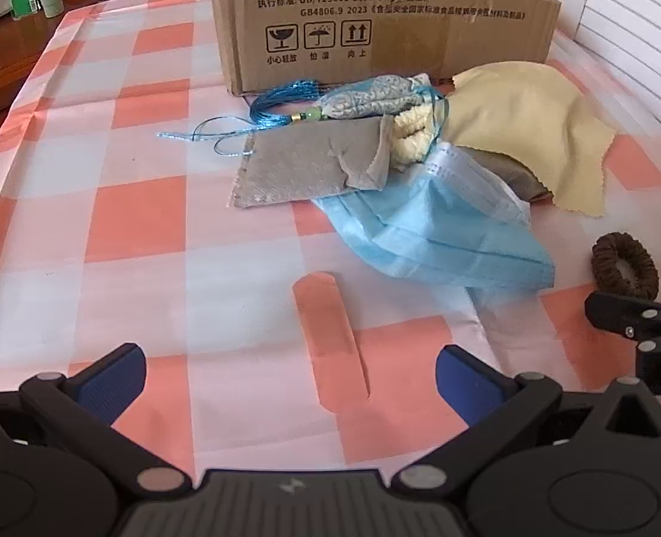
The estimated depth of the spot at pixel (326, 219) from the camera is 8.9 in.
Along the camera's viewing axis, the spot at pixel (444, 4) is 9.8 in out.
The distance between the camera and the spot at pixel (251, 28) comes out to 9.5 in.
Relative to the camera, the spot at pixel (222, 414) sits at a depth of 6.4 in.
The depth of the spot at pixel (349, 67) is 11.0 in.
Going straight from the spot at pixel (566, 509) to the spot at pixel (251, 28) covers 10.8 in.
